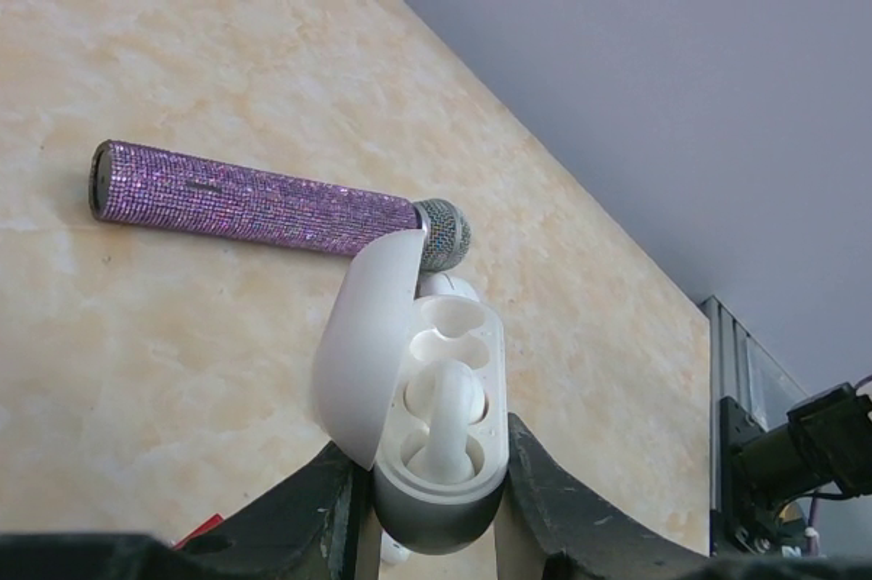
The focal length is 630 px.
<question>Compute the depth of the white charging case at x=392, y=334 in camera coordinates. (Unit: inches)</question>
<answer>The white charging case at x=392, y=334 appears at a camera distance of 4.3 in.</answer>
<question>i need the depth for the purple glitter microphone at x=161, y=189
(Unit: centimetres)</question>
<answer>Seen from the camera, the purple glitter microphone at x=161, y=189 lies at a depth of 29.9 cm.</answer>
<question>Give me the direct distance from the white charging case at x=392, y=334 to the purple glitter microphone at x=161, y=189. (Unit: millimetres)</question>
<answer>Measured point to point, the white charging case at x=392, y=334 and the purple glitter microphone at x=161, y=189 are 239 mm apart.</answer>
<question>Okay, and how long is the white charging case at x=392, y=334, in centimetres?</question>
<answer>The physical length of the white charging case at x=392, y=334 comes to roughly 6.0 cm.</answer>
